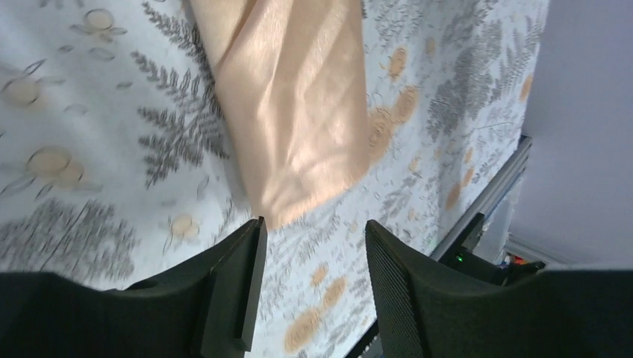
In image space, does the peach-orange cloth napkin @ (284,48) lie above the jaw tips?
Yes.

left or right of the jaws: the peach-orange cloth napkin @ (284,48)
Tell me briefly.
That's left.

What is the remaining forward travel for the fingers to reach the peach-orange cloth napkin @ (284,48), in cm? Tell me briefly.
Close to 5.9 centimetres.

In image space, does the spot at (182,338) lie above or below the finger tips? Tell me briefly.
The spot at (182,338) appears below the finger tips in the photo.

